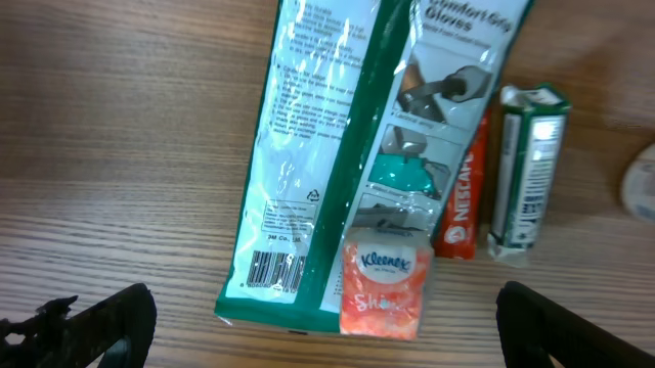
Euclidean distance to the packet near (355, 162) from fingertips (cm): 12
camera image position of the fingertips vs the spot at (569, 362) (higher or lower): higher
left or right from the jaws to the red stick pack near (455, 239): right
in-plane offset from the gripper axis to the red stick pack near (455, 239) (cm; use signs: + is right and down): [9, 6]
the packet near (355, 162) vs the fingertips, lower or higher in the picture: higher
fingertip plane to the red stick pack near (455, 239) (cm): 12
